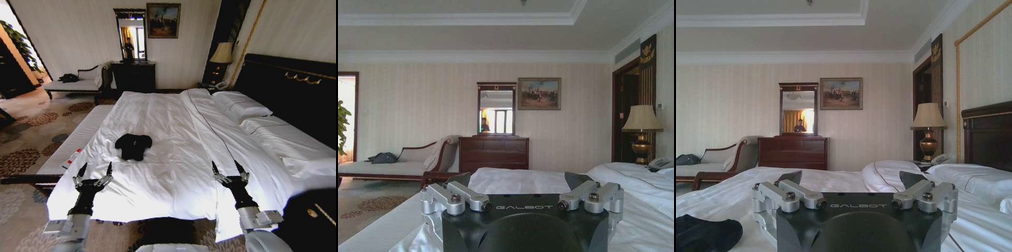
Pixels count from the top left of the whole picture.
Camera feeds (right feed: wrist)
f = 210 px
the spot at pixel <915, 11> camera distance	8.6 feet
the shirt at pixel <704, 233> camera distance	1.9 feet
the spot at pixel <719, 127> camera distance	12.7 feet
the spot at pixel <949, 36> camera distance	8.1 feet
the spot at pixel <783, 68> camera distance	12.8 feet
the spot at pixel <964, 105> camera distance	7.1 feet
